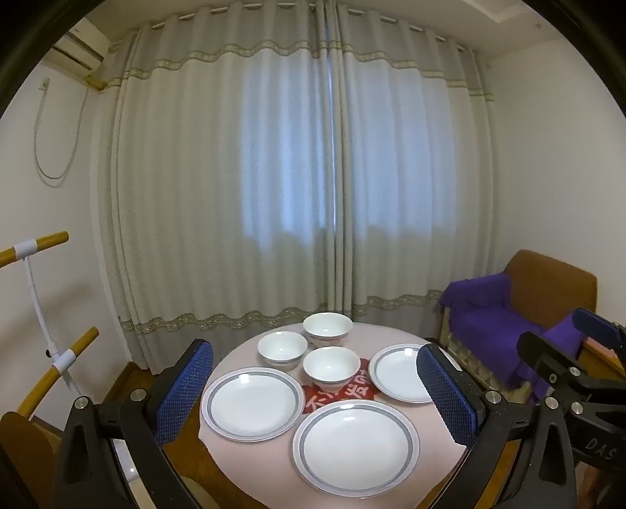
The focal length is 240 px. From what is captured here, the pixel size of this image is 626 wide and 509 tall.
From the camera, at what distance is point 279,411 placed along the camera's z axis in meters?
0.41

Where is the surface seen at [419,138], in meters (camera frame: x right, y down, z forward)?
(0.629, -0.780, 1.144)

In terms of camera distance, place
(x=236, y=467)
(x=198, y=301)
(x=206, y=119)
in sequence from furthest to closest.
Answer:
(x=198, y=301) > (x=206, y=119) > (x=236, y=467)

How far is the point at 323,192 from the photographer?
1208 mm

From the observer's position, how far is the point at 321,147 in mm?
1127

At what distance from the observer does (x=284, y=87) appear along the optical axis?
99.8cm

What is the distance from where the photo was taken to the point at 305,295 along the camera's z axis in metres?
1.38

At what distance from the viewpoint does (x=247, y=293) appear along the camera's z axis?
133.4 cm

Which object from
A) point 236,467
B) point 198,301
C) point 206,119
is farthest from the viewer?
point 198,301

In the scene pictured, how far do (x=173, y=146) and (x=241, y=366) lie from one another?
3.719ft

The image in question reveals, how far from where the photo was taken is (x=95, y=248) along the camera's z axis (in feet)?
3.52

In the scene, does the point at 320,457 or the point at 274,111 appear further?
the point at 274,111

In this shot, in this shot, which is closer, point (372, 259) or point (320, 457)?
point (320, 457)

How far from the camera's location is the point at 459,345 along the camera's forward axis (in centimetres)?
121.2

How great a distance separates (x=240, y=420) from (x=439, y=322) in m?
1.51

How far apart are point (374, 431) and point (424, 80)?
170.2cm

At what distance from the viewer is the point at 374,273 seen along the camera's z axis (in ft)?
4.55

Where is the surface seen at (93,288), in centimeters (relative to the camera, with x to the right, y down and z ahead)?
(-126.1, 6.2, 106.7)

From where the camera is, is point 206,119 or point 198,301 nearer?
point 206,119

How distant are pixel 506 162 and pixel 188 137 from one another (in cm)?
196.7

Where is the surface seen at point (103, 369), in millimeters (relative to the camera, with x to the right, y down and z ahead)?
(-1262, 564, 1077)

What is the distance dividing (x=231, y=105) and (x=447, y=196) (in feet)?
4.26

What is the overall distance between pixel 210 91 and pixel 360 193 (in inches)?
38.37
